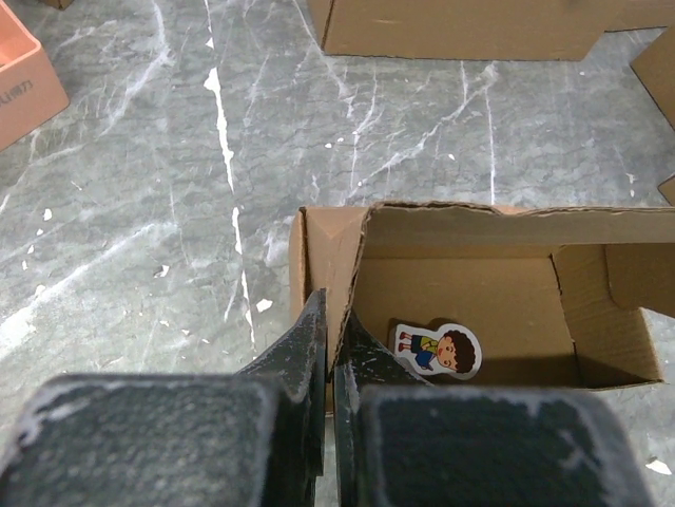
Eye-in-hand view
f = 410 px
[request] Report the point-to-point distance between pixel (428, 125) and the cartoon sticker @ (434, 350). In inches, please.
[reply] 6.9 inches
[request] is pixel (428, 125) behind pixel (573, 58) depth-wise
True or false?
[reply] False
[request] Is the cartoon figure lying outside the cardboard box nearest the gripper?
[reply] No, it's inside.
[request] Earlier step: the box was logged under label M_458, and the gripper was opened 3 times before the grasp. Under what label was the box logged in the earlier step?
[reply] The box was logged under label M_458.
[request] What's the distance from my viewpoint to the cartoon sticker @ (434, 350)? In inches, please.
[reply] 8.9 inches
[request] At what distance from the camera does pixel (152, 360) appear? In inches, please.
[reply] 8.2 inches
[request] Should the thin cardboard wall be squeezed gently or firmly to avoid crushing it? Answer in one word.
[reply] Gently
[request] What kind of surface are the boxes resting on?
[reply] A grey, marble-patterned surface
